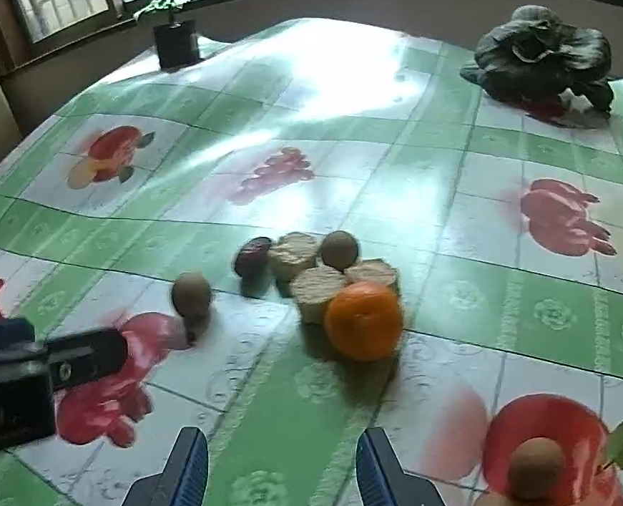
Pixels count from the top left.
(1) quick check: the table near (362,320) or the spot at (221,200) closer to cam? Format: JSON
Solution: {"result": "table near (362,320)"}
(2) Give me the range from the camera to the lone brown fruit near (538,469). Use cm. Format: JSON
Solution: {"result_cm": 12.3}
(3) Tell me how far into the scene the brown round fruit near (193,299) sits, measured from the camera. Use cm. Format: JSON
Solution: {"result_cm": 21.9}
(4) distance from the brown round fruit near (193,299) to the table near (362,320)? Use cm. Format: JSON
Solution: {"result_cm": 9.1}
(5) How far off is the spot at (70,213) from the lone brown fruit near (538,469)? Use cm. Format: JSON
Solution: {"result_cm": 40.1}
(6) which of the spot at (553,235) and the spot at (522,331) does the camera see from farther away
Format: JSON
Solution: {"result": "spot at (553,235)"}
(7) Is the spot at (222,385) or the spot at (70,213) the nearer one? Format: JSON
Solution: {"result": "spot at (222,385)"}
